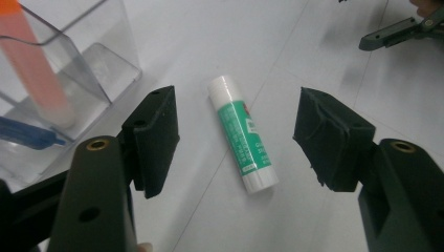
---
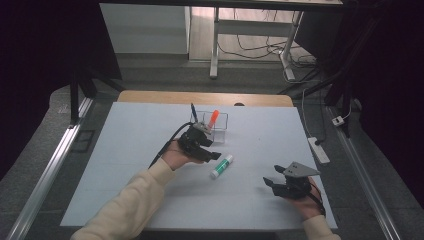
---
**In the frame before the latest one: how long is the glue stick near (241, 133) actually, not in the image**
9.6 cm

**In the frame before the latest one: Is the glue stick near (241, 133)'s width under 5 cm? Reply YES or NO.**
YES

